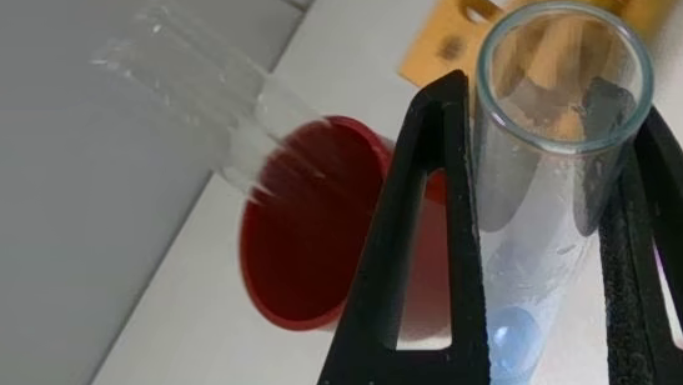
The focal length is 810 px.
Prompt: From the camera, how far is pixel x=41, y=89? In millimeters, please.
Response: Around 437 mm.

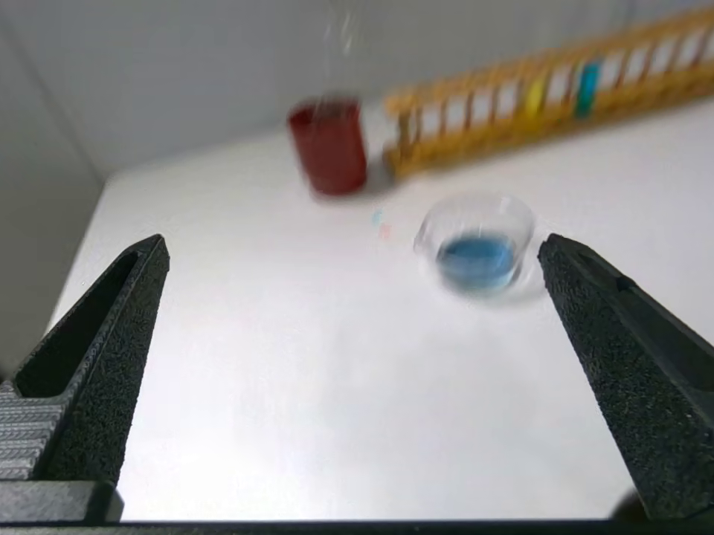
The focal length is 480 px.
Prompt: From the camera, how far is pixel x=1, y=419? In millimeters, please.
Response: Around 67 mm.

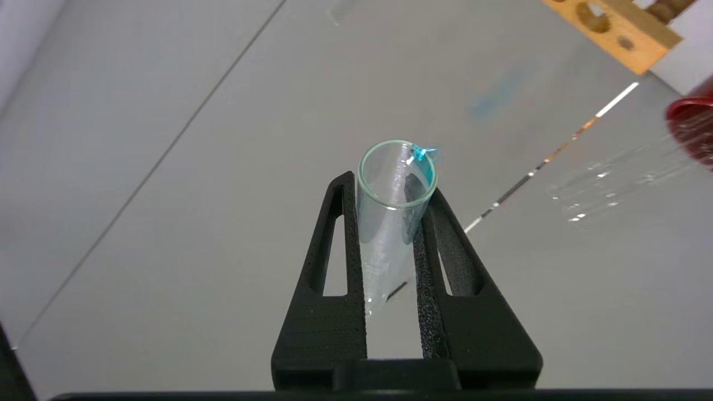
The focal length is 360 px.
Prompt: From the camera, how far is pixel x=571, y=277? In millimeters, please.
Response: Around 388 mm.

